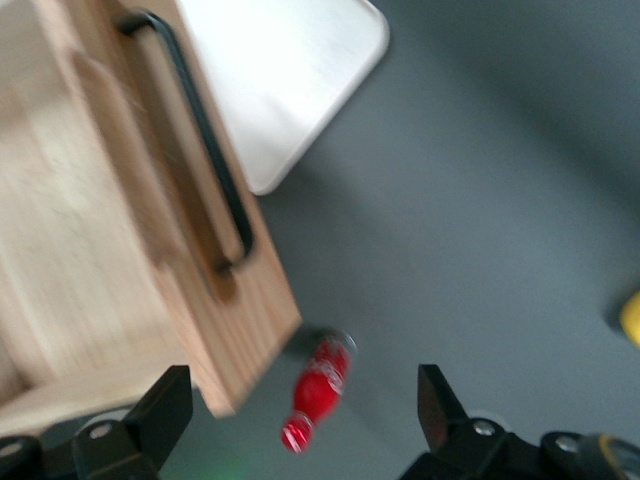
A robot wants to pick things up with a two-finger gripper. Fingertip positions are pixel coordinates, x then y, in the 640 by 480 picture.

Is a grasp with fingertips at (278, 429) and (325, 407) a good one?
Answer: Yes

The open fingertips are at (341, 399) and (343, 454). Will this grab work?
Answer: No

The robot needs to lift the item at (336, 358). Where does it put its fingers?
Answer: [[285, 397], [326, 436]]

